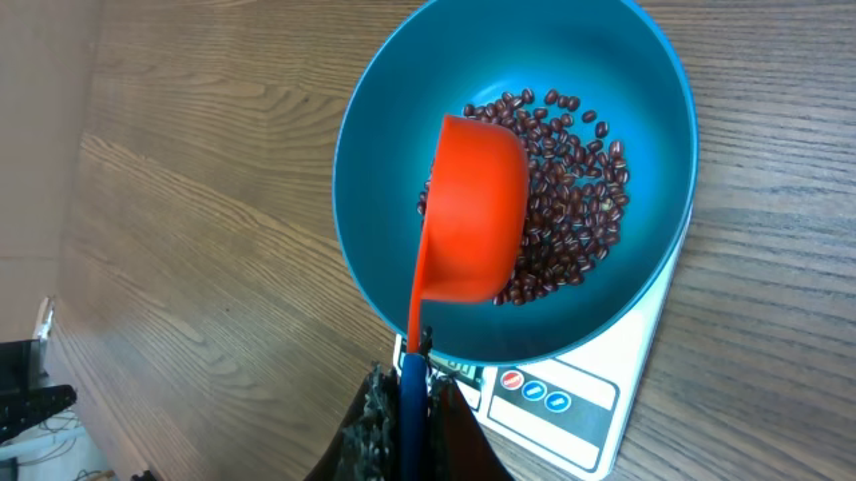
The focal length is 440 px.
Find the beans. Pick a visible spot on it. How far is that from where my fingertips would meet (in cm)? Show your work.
Where the fingertips would meet: at (423, 397), depth ~ 9.5 cm
Beans: at (582, 201), depth ~ 21.4 cm
Forward = object depth - fingertip depth = 21.4 - 9.5 = 11.9 cm
Right of the fingertips ~ 7.8 cm
Down from the fingertips ~ -5.3 cm
Straight-line distance = sqrt(forward**2 + right**2 + down**2) = sqrt(11.9**2 + 7.8**2 + (-5.3)**2) = 15.2 cm
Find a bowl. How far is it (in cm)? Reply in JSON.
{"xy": [376, 134], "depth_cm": 24.1}
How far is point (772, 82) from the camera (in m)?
0.21
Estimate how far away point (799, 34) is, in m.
0.21
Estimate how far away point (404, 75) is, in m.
0.23
